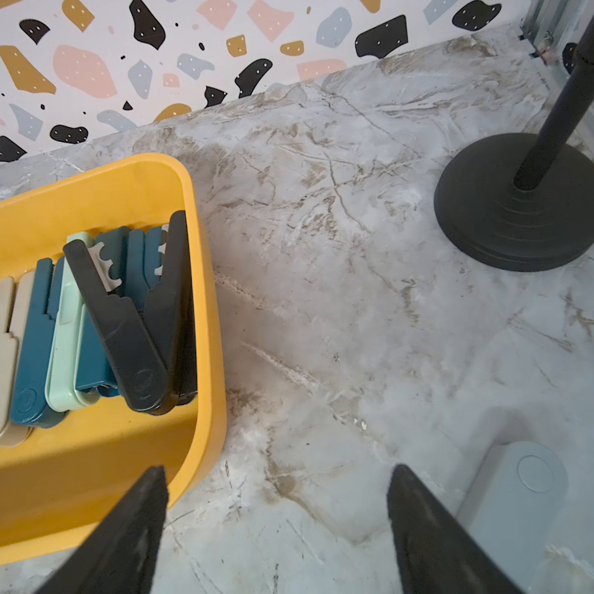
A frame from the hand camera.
Query: Is there more horizontal room between the black stand near (520, 196) and the left edge of the photo than between it and the right edge?
Result: yes
Query: In photo terms, if a rope tied to the black pruning pliers near (141, 339) is pulled rightwards, does the black pruning pliers near (141, 339) move toward the centre or away from the centre?
Result: toward the centre
